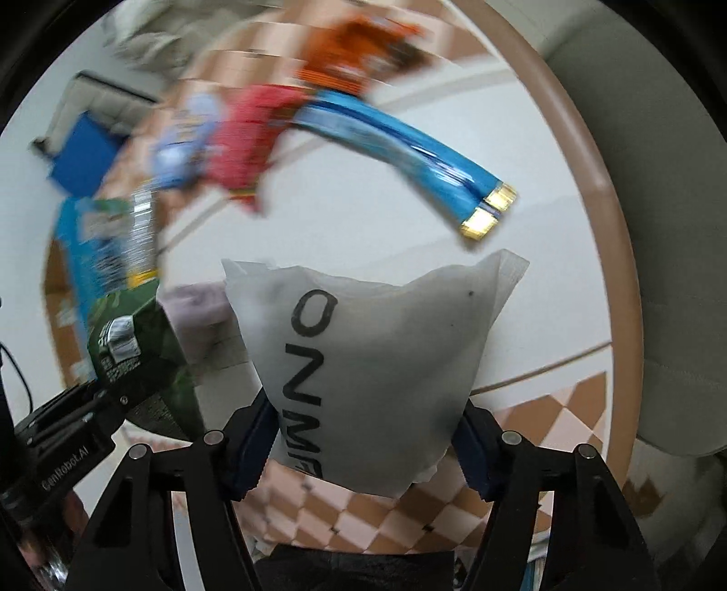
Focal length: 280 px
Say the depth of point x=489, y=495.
Approximately 6.1 centimeters.
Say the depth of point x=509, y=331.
Approximately 16.3 centimeters.
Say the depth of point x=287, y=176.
Approximately 18.8 centimeters.
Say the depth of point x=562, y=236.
Approximately 14.1 centimeters.
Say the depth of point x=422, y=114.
Approximately 15.2 centimeters.
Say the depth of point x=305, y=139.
Approximately 17.8 centimeters.
